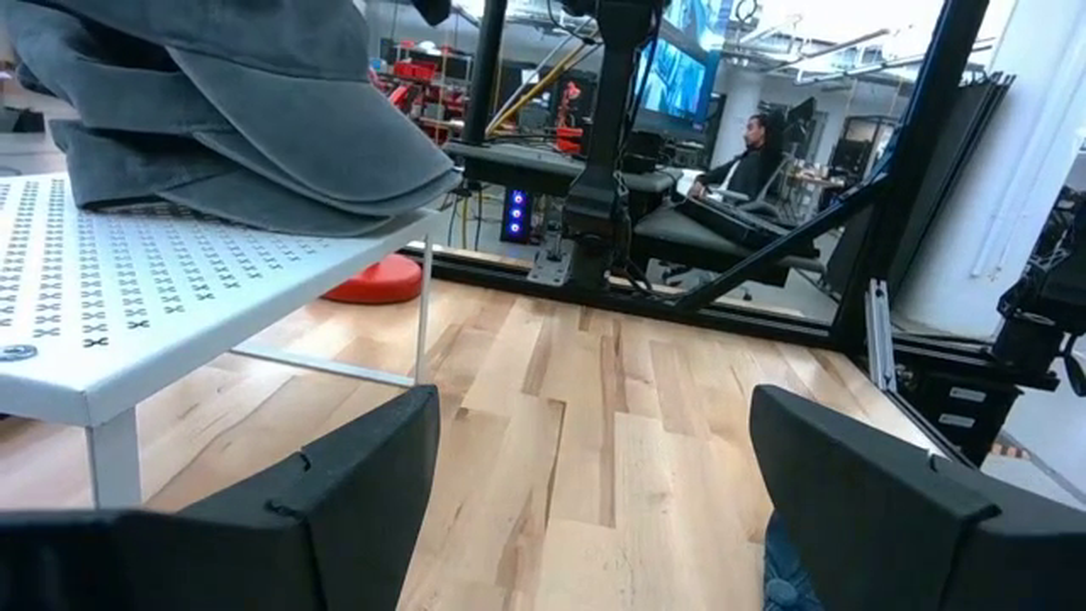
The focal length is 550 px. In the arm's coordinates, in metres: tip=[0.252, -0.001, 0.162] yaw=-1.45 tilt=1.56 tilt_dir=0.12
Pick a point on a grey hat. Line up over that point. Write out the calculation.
Grey hat: at (268, 53)
Where the gripper would land: below the picture
Gap right in the picture ≈ -0.176 m
Gap up in the picture ≈ 0.238 m
Picture right, in the arm's axes = (cos(yaw), sin(yaw)) = (cos(-1.45), sin(-1.45)) = (0.121, -0.993)
Picture up, in the arm's axes = (-sin(yaw), cos(yaw)) = (0.993, 0.121)
Move = gap right · picture right + gap up · picture up = -0.176 · (0.121, -0.993) + 0.238 · (0.993, 0.121) = (0.215, 0.204) m
New position = tip + move = (0.252, -0.001) + (0.215, 0.204) = (0.467, 0.203) m
Distance to move = √(0.215² + 0.204²) = 0.296 m
Lined up before the move (within 0.02 m)? 0.296 ≥ 0.02, so no
